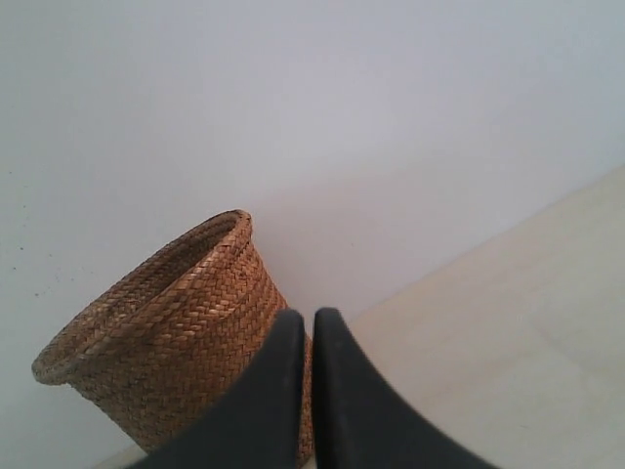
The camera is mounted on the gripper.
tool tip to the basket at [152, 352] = 34.1 cm
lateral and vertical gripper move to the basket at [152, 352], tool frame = 13.4 cm to the left / 18.7 cm down
